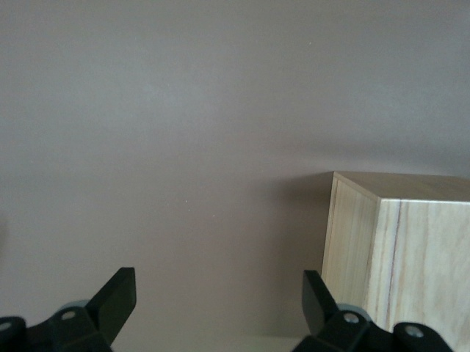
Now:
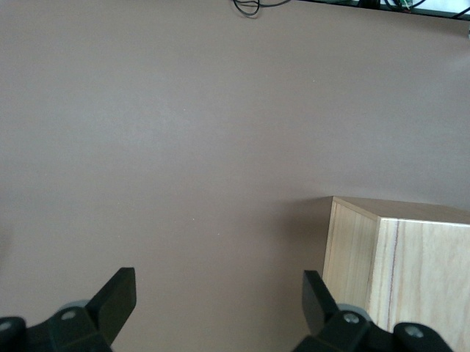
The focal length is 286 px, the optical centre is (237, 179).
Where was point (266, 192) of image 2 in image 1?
[262, 170]
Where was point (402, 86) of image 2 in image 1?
[413, 43]
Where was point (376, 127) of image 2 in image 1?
[381, 93]
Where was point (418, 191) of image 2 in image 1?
[428, 162]
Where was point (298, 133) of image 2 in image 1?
[294, 104]
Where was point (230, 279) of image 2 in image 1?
[229, 260]
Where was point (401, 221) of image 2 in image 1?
[404, 202]
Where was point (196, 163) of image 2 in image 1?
[185, 143]
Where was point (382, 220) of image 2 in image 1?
[382, 201]
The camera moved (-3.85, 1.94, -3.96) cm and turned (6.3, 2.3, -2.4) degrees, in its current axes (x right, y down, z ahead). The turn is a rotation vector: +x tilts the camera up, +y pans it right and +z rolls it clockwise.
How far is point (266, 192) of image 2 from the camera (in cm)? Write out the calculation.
Match in image 1: (262, 170)
Lens distortion: small
Without the rotation = (262, 170) rotated by (-6.3, -2.3, 2.4) degrees = (250, 202)
Parallax in x = 250 - 266 = -16 px
Pixels from centre = 250 - 237 = 13 px
Depth = (focal length * move right - pixels from centre * move ahead) / parallax = (286 * (-3.85) - 13 * (-3.96)) / (-16) = (-1101.1 - (-51.48)) / (-16) = -1049.62 / (-16) = 65.6 cm
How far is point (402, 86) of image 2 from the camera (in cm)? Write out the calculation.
Match in image 1: (413, 43)
Lens distortion: small
Without the rotation = (413, 43) rotated by (-6.3, -2.3, 2.4) degrees = (395, 89)
Parallax in x = 395 - 402 = -7 px, too small to triangulate
Depth by eye: about 62.8 cm
